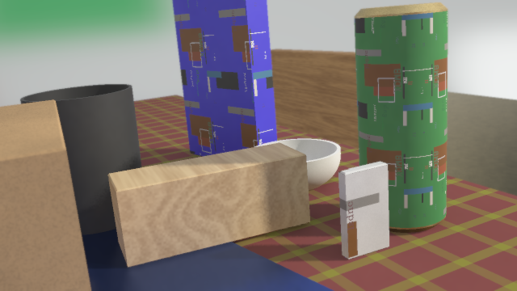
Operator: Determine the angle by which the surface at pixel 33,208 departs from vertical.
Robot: around 0 deg
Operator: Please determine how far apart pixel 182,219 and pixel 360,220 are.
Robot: around 0.102 m
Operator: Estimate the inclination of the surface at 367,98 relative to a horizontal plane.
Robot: around 90 deg
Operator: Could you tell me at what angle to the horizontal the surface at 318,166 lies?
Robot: around 86 deg
